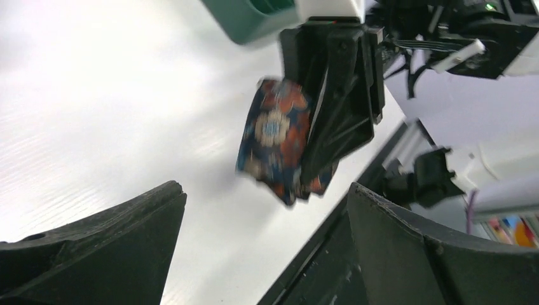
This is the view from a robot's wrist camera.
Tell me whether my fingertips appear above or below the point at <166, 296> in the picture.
above

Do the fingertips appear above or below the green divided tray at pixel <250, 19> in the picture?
below

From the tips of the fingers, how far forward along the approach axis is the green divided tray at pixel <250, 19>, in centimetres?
34.3

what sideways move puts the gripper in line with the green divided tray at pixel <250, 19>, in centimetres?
3.5 to the left

